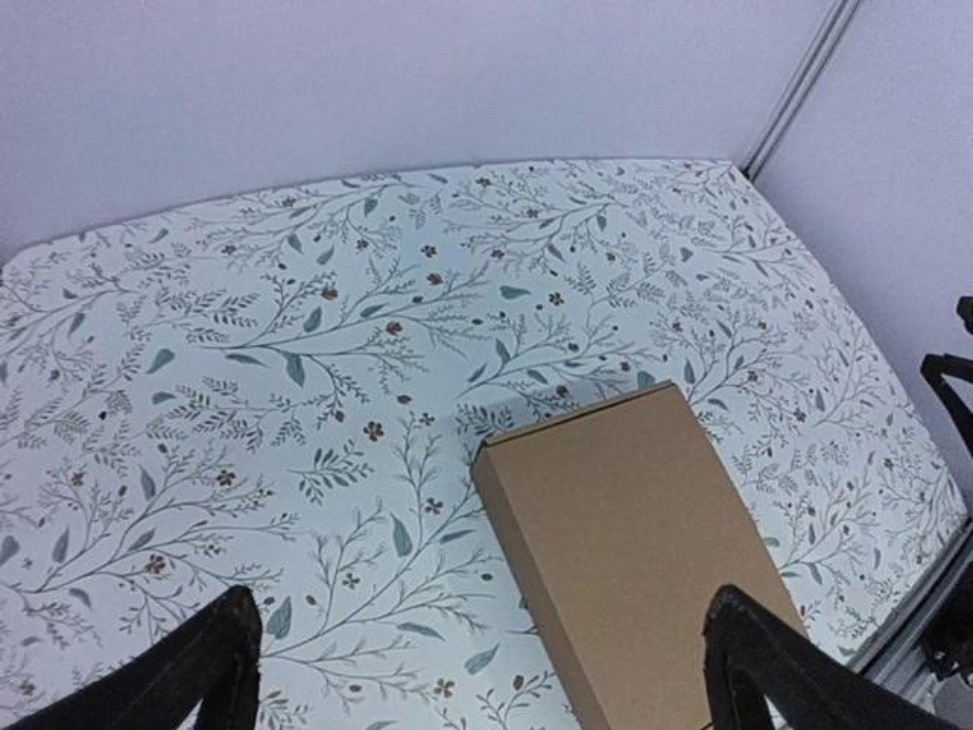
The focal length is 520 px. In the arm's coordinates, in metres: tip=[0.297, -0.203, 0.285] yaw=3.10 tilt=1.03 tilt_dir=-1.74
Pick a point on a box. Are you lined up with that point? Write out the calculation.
Box: at (624, 523)
Going straight down, the gripper lands at: (400, 650)
Gap right in the picture ≈ 0.149 m
Gap up in the picture ≈ 0.086 m
Picture right, in the arm's axes = (cos(yaw), sin(yaw)) = (cos(3.10), sin(3.10)) = (-0.999, 0.042)
Picture up, in the arm's axes = (-sin(yaw), cos(yaw)) = (-0.042, -0.999)
Move = gap right * picture right + gap up * picture up = 0.149 * (-0.999, 0.042) + 0.086 * (-0.042, -0.999) = (-0.152, -0.080) m
Target = tip + move = (0.297, -0.203) + (-0.152, -0.080) = (0.145, -0.283) m
Length of the move = sqrt((-0.152)^2 + (-0.080)^2) = 0.172 m
Lined up (within 0.02 m)? 0.172 >= 0.02, so no
